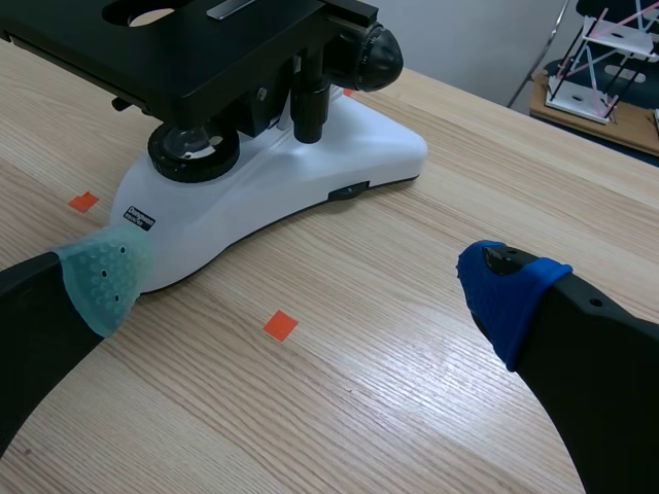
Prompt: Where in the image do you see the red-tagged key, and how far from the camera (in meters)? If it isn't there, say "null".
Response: null

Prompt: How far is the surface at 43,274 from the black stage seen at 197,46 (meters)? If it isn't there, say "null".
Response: They're about 0.143 meters apart.

